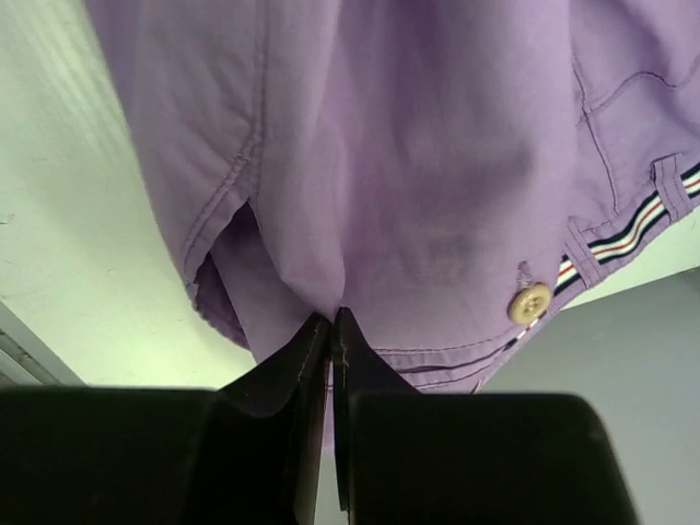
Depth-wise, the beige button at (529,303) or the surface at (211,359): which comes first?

the beige button at (529,303)

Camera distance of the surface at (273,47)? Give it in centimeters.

about 9.8 cm

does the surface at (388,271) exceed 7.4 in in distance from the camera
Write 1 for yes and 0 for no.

0

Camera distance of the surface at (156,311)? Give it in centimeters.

about 20.0 cm

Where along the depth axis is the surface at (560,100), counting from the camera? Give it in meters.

about 0.119 m

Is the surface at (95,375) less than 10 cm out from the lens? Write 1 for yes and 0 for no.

0

